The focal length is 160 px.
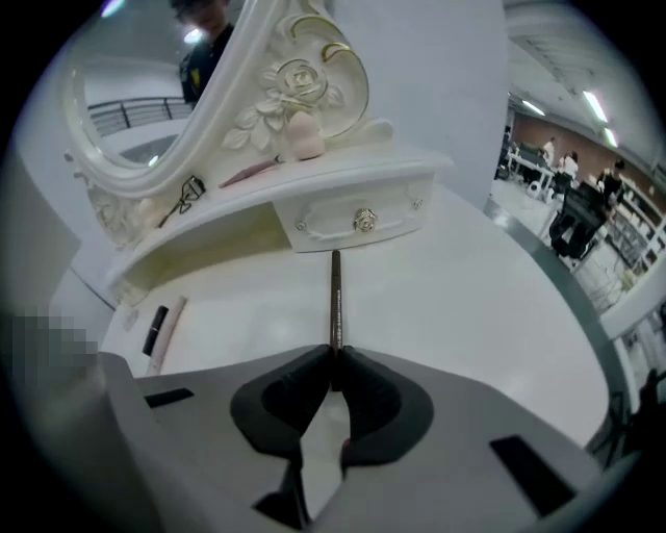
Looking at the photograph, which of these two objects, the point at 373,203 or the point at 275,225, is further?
the point at 275,225

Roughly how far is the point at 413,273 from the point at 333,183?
0.360 feet

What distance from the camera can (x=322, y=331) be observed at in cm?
12.3

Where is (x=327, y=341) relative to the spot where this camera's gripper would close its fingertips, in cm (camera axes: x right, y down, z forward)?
(-0.1, 0.5, 1.0)

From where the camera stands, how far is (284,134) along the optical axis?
173 mm

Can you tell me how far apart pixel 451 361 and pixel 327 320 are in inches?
3.98

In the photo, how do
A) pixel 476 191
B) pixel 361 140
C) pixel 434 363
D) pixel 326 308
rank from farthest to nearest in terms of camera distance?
pixel 476 191 > pixel 361 140 > pixel 326 308 > pixel 434 363

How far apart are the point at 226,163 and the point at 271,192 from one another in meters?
0.167

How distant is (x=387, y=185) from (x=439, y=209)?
0.137 metres

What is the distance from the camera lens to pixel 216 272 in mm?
205

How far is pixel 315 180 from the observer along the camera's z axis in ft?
0.374

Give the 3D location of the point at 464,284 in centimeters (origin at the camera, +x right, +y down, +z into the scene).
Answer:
(12.0, 1.6, 12.4)

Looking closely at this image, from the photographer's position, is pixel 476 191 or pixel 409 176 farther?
pixel 476 191

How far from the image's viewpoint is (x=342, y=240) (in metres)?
0.172

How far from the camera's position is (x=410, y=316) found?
0.117 meters

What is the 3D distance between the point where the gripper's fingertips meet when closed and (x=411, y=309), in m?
0.072

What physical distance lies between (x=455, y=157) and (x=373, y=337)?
0.370m

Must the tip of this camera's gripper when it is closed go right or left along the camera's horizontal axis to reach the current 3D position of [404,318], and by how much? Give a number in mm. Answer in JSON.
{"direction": "right", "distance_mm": 61}

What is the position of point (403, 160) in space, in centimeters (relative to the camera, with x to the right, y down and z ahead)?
(5.7, -9.3, 11.5)

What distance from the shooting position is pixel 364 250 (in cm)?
17.6

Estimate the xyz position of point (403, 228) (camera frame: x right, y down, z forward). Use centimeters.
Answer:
(7.7, -4.6, 17.3)

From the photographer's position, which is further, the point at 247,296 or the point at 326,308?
the point at 247,296

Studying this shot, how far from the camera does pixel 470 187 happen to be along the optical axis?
287 millimetres

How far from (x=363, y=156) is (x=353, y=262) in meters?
0.113

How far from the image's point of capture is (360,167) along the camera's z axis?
0.374 ft

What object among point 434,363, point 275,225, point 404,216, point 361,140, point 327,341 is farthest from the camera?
point 275,225

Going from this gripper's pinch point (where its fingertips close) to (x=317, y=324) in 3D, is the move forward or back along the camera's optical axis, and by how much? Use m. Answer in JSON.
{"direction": "forward", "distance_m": 0.022}
